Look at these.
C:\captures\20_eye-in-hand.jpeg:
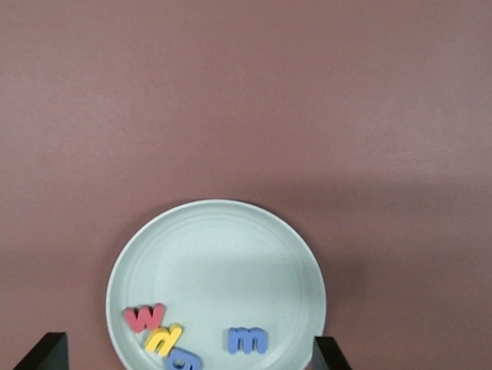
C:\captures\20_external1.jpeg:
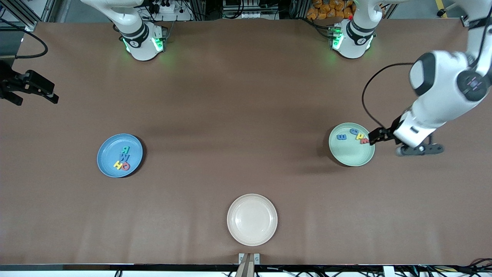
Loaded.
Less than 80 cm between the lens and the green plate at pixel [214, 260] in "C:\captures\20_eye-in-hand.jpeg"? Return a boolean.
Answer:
true
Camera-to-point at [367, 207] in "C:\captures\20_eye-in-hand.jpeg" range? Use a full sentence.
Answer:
The point at [367, 207] in "C:\captures\20_eye-in-hand.jpeg" appears at a camera distance of 40.6 cm.
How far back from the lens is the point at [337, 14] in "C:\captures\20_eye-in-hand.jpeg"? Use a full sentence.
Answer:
The camera sees the point at [337, 14] in "C:\captures\20_eye-in-hand.jpeg" at a depth of 38.9 cm.
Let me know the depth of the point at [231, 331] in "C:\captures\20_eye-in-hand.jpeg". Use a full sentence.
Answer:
As far as I can tell, the point at [231, 331] in "C:\captures\20_eye-in-hand.jpeg" is 38.9 cm from the camera.
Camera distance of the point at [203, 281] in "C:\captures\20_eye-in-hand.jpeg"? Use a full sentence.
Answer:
Measured from the camera, the point at [203, 281] in "C:\captures\20_eye-in-hand.jpeg" is 39.0 cm away.
